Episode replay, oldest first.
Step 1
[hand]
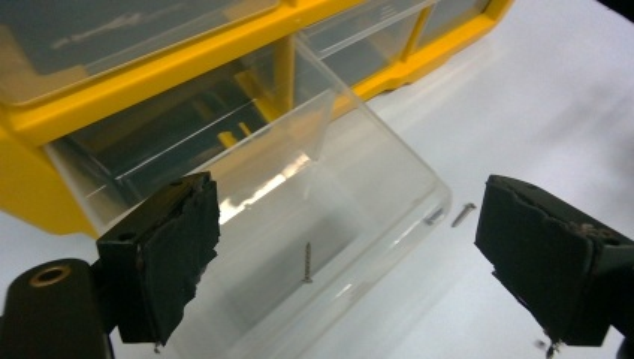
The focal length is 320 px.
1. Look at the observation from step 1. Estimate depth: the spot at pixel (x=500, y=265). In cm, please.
9
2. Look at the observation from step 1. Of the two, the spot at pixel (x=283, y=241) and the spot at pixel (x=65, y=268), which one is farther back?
spot at pixel (x=283, y=241)
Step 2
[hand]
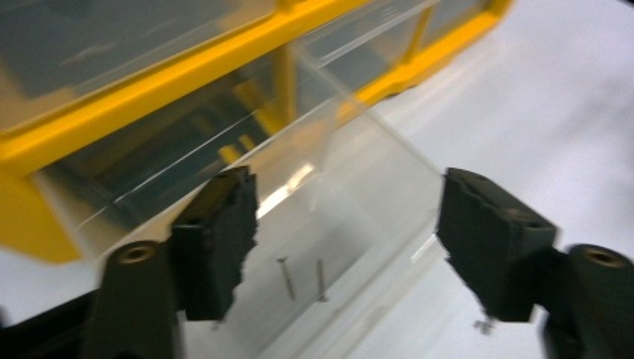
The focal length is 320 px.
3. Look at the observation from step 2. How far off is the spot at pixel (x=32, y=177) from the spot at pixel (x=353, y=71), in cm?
18
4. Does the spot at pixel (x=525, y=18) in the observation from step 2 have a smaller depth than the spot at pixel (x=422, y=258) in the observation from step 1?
No.
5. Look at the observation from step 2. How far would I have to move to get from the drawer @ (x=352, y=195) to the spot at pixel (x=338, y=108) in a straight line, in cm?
9
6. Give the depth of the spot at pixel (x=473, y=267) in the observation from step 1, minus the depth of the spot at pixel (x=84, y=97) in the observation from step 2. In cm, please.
12
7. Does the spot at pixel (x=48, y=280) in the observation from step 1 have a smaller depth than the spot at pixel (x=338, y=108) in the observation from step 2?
Yes.
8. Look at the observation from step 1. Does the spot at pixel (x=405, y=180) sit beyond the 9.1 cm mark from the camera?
Yes.
